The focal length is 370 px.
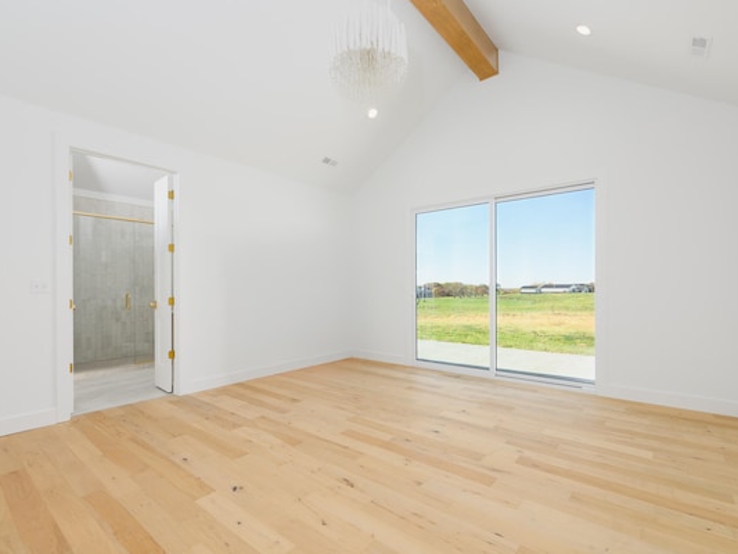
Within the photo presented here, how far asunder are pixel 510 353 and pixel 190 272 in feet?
12.4

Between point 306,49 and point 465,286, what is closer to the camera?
point 306,49

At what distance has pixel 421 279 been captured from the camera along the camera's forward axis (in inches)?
205

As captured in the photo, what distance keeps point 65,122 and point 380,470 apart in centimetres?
375

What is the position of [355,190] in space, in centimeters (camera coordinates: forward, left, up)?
(590, 22, 137)

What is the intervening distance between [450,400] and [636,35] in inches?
132

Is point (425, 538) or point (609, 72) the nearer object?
point (425, 538)

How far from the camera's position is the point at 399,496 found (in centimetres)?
194

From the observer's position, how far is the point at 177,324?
3878 millimetres

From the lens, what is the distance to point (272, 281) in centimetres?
479

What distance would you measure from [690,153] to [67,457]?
5423mm

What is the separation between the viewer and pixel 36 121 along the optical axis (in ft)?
9.92

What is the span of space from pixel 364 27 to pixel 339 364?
406cm

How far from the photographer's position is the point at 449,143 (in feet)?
15.9

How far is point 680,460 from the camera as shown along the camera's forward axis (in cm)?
231

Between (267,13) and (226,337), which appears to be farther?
(226,337)

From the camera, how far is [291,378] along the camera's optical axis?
14.7ft

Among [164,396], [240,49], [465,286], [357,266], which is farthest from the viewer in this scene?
[357,266]

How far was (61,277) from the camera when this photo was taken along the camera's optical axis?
3.14 meters

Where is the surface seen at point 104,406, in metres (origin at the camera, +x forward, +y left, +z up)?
(3.46, 2.49, -1.22)

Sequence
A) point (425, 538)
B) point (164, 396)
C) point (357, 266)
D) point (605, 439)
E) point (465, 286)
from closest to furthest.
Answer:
point (425, 538) < point (605, 439) < point (164, 396) < point (465, 286) < point (357, 266)

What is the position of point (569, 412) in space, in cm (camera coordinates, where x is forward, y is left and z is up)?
(320, -177, -119)

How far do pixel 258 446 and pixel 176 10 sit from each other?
3248mm
